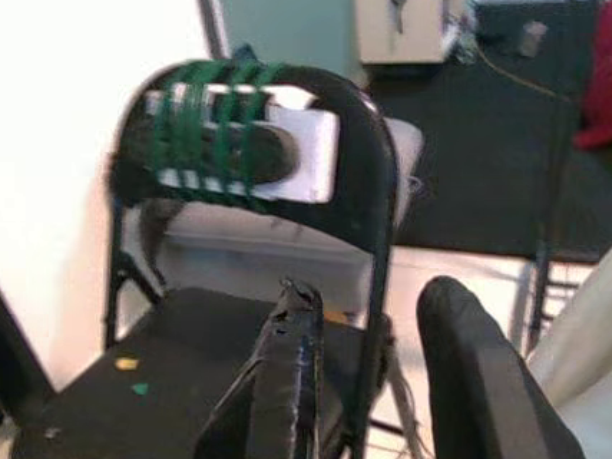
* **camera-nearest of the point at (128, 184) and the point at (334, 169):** the point at (334, 169)
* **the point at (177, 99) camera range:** 0.698 m
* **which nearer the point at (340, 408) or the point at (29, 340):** the point at (340, 408)
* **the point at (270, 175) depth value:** 0.638 m
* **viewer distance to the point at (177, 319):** 0.828 m
